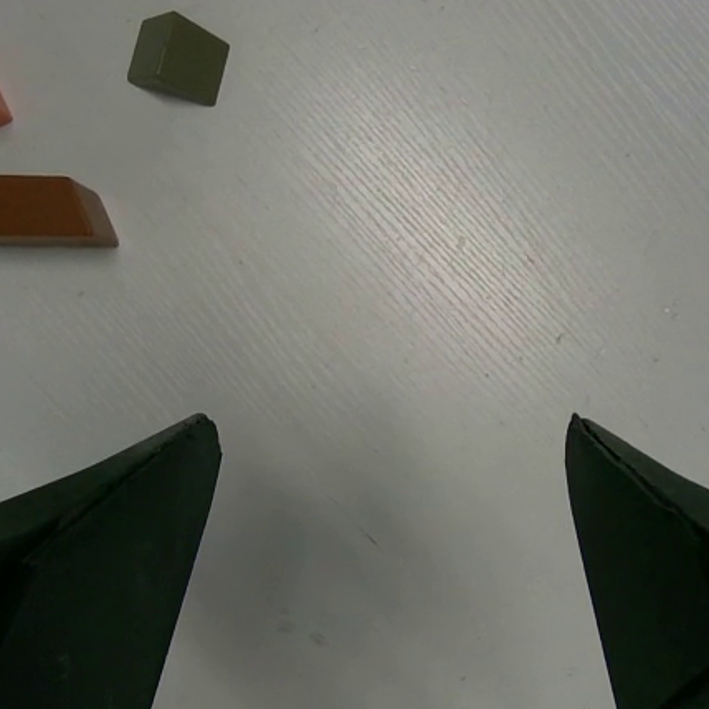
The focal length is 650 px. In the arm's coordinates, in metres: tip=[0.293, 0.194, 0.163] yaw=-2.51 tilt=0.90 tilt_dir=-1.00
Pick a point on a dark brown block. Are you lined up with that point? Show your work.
Dark brown block: at (12, 209)
Spot straight below the gripper: (377, 397)
Error right in the image ≈ -0.148 m
Error up in the image ≈ 0.076 m
Image right, in the arm's axes = (cos(yaw), sin(yaw)) = (cos(-2.51), sin(-2.51)) = (-0.807, -0.590)
Image up, in the arm's axes = (-sin(yaw), cos(yaw)) = (0.590, -0.807)
Move = error right × image right + error up × image up = -0.148 × (-0.807, -0.590) + 0.076 × (0.590, -0.807) = (0.164, 0.026) m
Target = tip + move = (0.293, 0.194) + (0.164, 0.026) = (0.457, 0.220) m
Distance to move = √(0.164² + 0.026²) = 0.166 m
Lined up (within 0.02 m)? 0.166 ≥ 0.02, so no
